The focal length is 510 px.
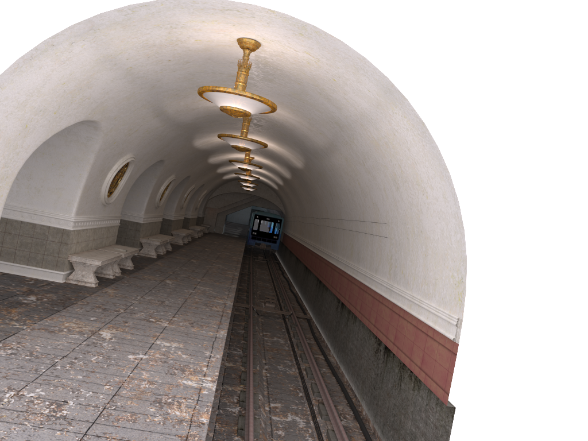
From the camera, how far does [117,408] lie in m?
4.49

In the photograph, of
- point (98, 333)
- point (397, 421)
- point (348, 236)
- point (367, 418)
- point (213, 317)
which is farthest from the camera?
point (348, 236)

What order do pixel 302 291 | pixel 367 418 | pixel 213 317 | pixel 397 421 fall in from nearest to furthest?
pixel 397 421
pixel 367 418
pixel 213 317
pixel 302 291

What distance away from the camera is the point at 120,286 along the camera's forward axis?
32.9ft

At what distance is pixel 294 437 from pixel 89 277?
4.83m

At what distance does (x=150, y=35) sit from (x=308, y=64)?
6.40ft

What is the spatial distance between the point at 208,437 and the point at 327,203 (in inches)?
351

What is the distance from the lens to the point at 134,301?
8.88m

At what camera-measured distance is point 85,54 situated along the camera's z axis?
580 cm

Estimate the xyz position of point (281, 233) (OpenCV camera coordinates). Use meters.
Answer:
(-0.90, 0.95, 37.26)

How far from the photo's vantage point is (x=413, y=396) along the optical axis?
6683mm

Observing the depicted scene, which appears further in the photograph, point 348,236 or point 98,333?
point 348,236

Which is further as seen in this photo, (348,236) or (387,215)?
(348,236)

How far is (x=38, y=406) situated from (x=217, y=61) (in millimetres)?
5037

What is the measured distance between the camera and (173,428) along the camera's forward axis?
4.33 m

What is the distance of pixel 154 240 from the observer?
609 inches

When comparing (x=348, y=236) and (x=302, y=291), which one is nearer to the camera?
(x=348, y=236)

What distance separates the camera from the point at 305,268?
20.5 m

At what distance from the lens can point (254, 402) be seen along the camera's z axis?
25.8 feet

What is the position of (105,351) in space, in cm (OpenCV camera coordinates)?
(-221, 153, 597)

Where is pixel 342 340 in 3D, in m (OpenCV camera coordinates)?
(1.08, 2.69, 11.39)

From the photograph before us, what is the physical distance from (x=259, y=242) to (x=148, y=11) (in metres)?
29.6

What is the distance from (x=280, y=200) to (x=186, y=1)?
28.9 m
